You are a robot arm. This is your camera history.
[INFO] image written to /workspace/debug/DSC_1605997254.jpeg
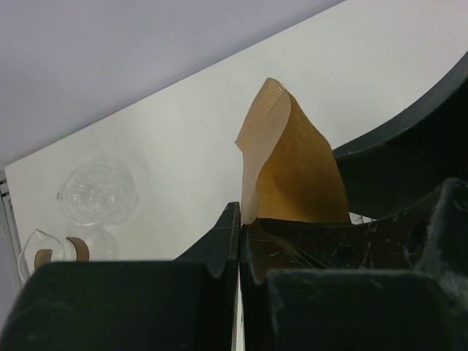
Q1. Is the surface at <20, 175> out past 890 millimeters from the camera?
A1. no

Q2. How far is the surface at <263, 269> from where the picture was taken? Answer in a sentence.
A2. The surface at <263, 269> lies at roughly 70 millimeters from the camera.

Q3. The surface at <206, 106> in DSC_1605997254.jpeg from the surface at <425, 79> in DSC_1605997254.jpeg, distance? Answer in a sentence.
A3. Measured in 3D, the distance from the surface at <206, 106> in DSC_1605997254.jpeg to the surface at <425, 79> in DSC_1605997254.jpeg is 410 millimeters.

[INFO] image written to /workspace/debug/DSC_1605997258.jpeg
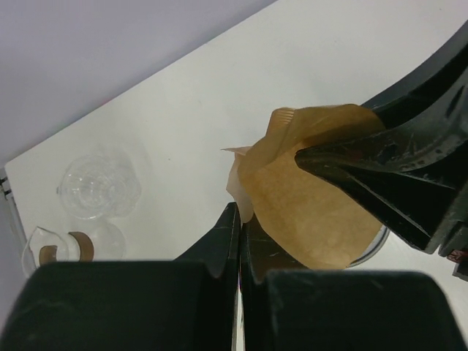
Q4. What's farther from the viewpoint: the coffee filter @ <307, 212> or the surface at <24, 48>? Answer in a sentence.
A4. Depth comparison of the coffee filter @ <307, 212> and the surface at <24, 48>: the farther is the surface at <24, 48>.

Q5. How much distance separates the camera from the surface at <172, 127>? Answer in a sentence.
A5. From the viewpoint of this photo, the surface at <172, 127> is 536 millimeters away.

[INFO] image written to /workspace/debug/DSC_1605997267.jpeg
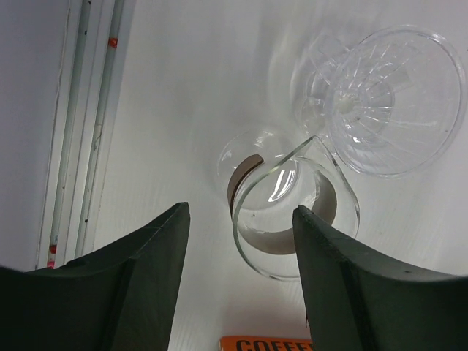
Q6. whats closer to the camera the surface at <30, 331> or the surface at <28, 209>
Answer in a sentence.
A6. Of the surface at <30, 331> and the surface at <28, 209>, the lower depth value goes to the surface at <30, 331>.

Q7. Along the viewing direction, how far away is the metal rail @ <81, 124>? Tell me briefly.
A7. The depth at the metal rail @ <81, 124> is 271 millimeters.

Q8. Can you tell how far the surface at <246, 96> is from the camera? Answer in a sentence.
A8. Measured from the camera, the surface at <246, 96> is 265 millimeters away.

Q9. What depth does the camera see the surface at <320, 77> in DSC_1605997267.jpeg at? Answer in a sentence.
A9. The distance from the camera to the surface at <320, 77> in DSC_1605997267.jpeg is 267 millimeters.

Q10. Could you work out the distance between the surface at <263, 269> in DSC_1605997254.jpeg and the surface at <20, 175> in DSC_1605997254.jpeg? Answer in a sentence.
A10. The segment joining the surface at <263, 269> in DSC_1605997254.jpeg and the surface at <20, 175> in DSC_1605997254.jpeg has a length of 698 millimeters.

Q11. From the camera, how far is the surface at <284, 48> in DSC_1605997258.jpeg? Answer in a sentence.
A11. The image puts the surface at <284, 48> in DSC_1605997258.jpeg at a depth of 519 millimeters.

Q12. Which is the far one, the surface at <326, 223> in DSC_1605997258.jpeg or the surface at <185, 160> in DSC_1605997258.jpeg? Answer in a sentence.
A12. When the surface at <326, 223> in DSC_1605997258.jpeg and the surface at <185, 160> in DSC_1605997258.jpeg are compared by camera distance, the farther is the surface at <185, 160> in DSC_1605997258.jpeg.

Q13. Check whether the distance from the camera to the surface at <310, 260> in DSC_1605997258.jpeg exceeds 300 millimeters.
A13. no

